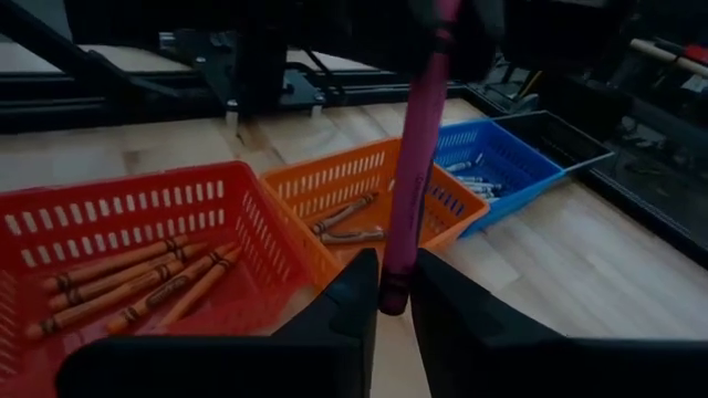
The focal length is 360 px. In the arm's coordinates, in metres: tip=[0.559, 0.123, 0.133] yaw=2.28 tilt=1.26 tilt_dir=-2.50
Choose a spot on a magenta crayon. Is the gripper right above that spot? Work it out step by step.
Magenta crayon: pixel (412, 166)
Going straight down, the gripper lands at: (392, 261)
Gap right in the picture ≈ -0.006 m (as if seen from straight overhead; perspective puts the point's pixel right of the landing spot)
Gap up in the picture ≈ -0.003 m
Picture right, in the arm's axes = (cos(yaw), sin(yaw)) = (cos(2.28), sin(2.28)) = (-0.651, 0.759)
Picture up, in the arm's axes = (-sin(yaw), cos(yaw)) = (-0.759, -0.651)
Move = gap right × picture right + gap up × picture up = -0.006 × (-0.651, 0.759) + (-0.003) × (-0.759, -0.651) = (0.006, -0.003) m
New position = tip + move = (0.559, 0.123) + (0.006, -0.003) = (0.565, 0.120) m
Length of the move = √(0.006² + (-0.003)²) = 0.007 m
Lined up (within 0.02 m)? 0.007 < 0.02, so yes
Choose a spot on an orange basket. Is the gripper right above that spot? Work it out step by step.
Orange basket: pixel (365, 188)
Going straight down, the gripper lands at: (392, 261)
Gap right in the picture ≈ 0.022 m (as if seen from straight overhead; perspective puts the point's pixel left of the landing spot)
Gap up in the picture ≈ 0.199 m
Picture right, in the arm's axes = (cos(yaw), sin(yaw)) = (cos(2.28), sin(2.28)) = (-0.651, 0.759)
Picture up, in the arm's axes = (-sin(yaw), cos(yaw)) = (-0.759, -0.651)
Move = gap right × picture right + gap up × picture up = 0.022 × (-0.651, 0.759) + 0.199 × (-0.759, -0.651) = (-0.165, -0.113) m
New position = tip + move = (0.559, 0.123) + (-0.165, -0.113) = (0.394, 0.010) m
Length of the move = √((-0.165)² + (-0.113)²) = 0.200 m
Lined up (within 0.02 m)? 0.200 ≥ 0.02, so no
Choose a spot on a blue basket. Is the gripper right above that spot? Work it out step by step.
Blue basket: pixel (498, 156)
Going straight down, the gripper lands at: (392, 261)
Gap right in the picture ≈ 0.184 m
Gap up in the picture ≈ 0.297 m
Picture right, in the arm's axes = (cos(yaw), sin(yaw)) = (cos(2.28), sin(2.28)) = (-0.651, 0.759)
Picture up, in the arm's axes = (-sin(yaw), cos(yaw)) = (-0.759, -0.651)
Move = gap right × picture right + gap up × picture up = 0.184 × (-0.651, 0.759) + 0.297 × (-0.759, -0.651) = (-0.345, -0.054) m
New position = tip + move = (0.559, 0.123) + (-0.345, -0.054) = (0.214, 0.069) m
Length of the move = √((-0.345)² + (-0.054)²) = 0.349 m
Lined up (within 0.02 m)? 0.349 ≥ 0.02, so no
